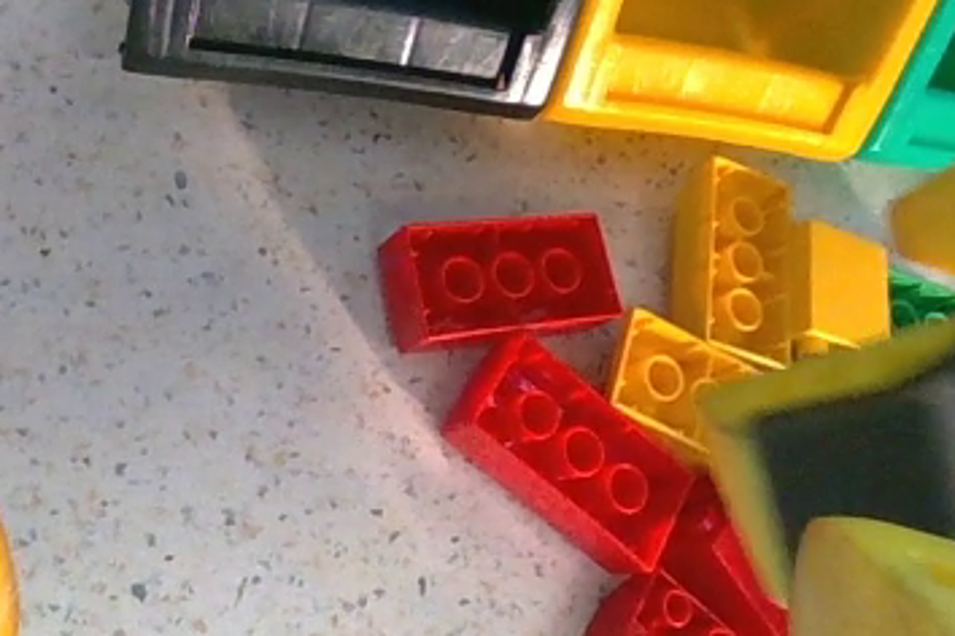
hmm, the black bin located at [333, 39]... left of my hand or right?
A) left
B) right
A) left

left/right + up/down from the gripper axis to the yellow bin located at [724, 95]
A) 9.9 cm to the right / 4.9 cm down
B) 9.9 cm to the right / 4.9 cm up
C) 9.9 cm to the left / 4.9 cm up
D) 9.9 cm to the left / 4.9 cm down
A) 9.9 cm to the right / 4.9 cm down

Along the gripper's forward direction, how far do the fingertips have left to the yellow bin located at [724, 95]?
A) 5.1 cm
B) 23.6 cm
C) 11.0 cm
B) 23.6 cm

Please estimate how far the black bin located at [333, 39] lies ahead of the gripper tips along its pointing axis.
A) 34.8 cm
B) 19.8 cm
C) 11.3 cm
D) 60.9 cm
B) 19.8 cm

